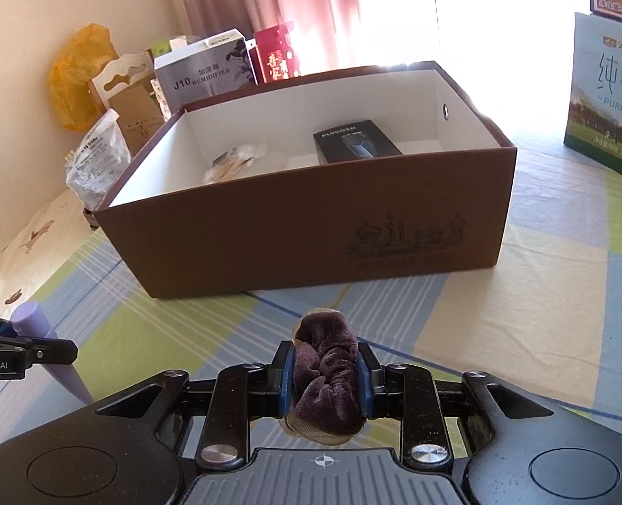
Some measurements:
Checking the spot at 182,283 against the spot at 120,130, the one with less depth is the spot at 182,283.
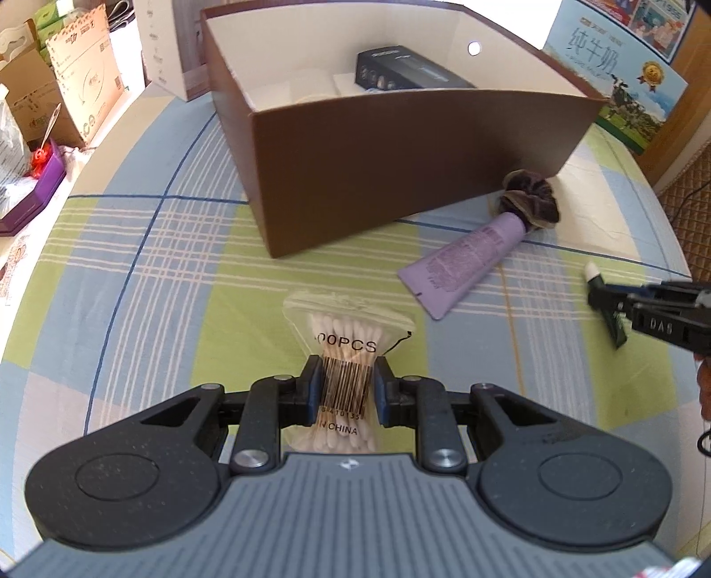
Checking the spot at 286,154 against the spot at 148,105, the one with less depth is the spot at 286,154.
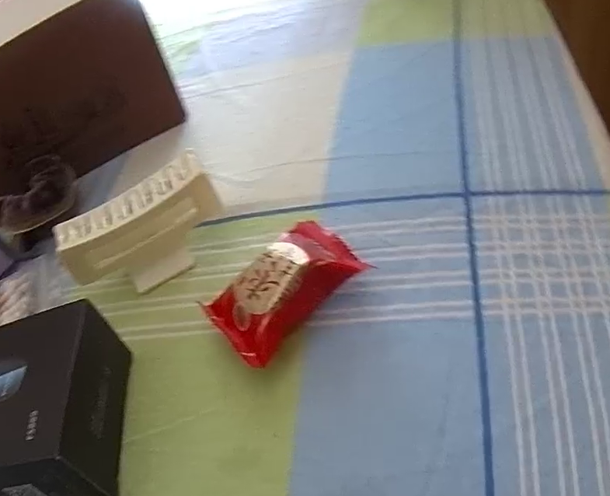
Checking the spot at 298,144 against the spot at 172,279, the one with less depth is the spot at 172,279.
